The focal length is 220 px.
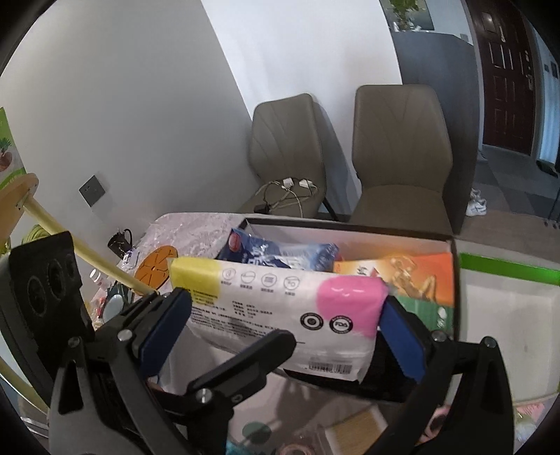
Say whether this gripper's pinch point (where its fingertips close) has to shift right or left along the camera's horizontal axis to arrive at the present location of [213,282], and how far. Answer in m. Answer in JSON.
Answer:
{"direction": "left", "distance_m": 0.040}

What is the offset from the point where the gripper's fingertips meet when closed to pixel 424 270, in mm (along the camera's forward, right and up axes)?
(58, 152, -10)

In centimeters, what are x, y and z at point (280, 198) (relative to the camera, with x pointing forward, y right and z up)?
(113.8, -0.1, 14.7)

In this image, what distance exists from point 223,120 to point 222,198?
447 mm

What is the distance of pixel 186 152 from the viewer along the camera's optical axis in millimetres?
905

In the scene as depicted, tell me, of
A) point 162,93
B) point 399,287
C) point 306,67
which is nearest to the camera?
point 399,287

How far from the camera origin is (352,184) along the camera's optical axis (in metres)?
1.242

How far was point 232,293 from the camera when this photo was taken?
11.2 centimetres

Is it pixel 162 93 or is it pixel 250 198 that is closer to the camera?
pixel 162 93

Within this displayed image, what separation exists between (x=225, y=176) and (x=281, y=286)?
112.3 centimetres

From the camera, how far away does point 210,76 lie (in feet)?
3.018

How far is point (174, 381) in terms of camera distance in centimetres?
28.6

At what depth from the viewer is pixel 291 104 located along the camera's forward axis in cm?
100.2

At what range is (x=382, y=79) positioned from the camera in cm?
74.0

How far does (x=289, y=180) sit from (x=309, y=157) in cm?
19.7

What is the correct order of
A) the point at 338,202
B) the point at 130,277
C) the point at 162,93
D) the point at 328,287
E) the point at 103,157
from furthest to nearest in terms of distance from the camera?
the point at 338,202 → the point at 162,93 → the point at 103,157 → the point at 130,277 → the point at 328,287

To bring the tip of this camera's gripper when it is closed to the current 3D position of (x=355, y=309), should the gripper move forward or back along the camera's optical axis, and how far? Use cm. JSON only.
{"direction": "back", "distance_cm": 3.7}

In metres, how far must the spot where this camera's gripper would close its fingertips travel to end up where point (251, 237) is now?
0.209

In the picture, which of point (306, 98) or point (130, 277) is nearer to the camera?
point (130, 277)

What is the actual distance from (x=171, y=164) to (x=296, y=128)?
64.5 centimetres

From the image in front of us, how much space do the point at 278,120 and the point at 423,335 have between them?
3.904ft

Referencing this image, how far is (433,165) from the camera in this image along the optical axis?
0.753m

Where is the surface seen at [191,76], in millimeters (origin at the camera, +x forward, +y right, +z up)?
(823, -455, 761)

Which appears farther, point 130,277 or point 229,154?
point 229,154

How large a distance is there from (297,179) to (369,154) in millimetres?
436

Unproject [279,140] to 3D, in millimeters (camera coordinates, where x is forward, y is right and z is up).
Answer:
(1115, -11, 474)

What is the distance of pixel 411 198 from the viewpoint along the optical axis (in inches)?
32.94
